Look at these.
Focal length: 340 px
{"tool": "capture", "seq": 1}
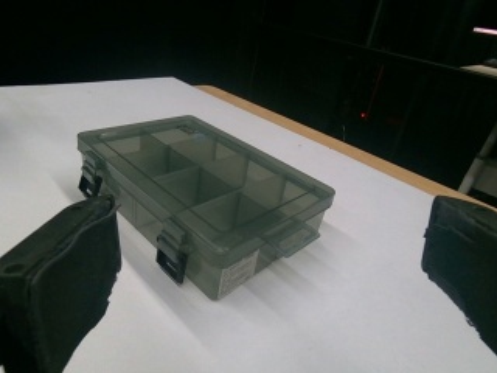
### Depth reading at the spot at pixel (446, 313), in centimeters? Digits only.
24.4

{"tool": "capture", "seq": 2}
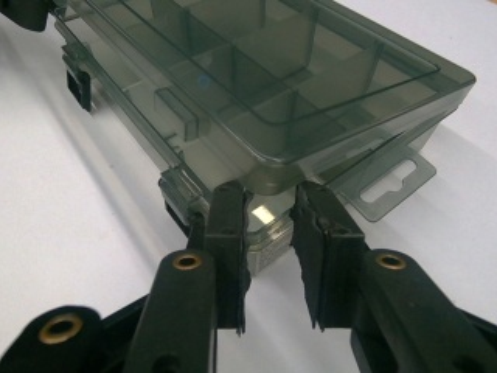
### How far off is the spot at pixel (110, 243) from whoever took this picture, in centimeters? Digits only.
15.4

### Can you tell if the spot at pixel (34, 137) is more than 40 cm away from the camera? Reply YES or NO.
NO

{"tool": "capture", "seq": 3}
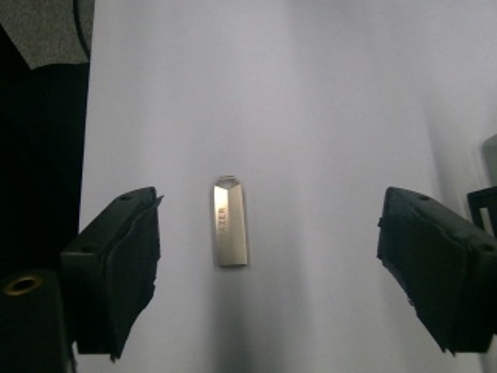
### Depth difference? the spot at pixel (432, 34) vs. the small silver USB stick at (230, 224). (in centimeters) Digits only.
2.5

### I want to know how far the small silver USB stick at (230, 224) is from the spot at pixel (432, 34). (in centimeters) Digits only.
13.7

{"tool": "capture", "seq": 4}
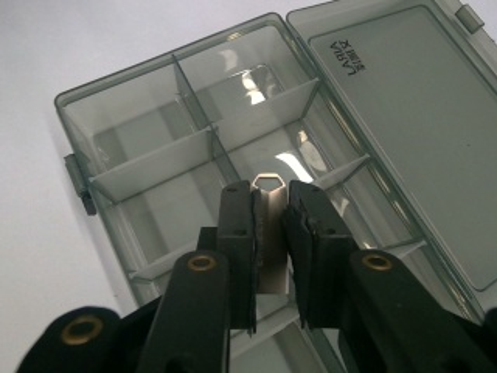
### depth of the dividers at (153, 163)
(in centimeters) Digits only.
17.0

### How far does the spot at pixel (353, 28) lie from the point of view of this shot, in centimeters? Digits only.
23.8

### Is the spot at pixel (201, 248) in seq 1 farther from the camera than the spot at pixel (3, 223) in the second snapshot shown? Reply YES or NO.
YES

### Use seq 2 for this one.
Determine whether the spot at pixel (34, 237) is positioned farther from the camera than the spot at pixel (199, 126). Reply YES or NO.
YES

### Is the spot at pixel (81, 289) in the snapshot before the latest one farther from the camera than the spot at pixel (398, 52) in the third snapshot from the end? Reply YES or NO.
NO

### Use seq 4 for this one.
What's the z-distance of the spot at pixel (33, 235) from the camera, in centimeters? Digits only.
18.5

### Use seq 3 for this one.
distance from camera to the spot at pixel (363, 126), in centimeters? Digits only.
15.6

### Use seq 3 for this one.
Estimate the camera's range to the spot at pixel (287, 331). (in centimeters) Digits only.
13.5

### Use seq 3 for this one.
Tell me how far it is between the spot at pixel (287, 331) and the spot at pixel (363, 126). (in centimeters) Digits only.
9.6

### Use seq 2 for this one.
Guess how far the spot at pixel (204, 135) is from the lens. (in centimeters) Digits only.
12.3

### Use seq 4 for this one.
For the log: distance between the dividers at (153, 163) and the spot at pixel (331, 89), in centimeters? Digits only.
10.0

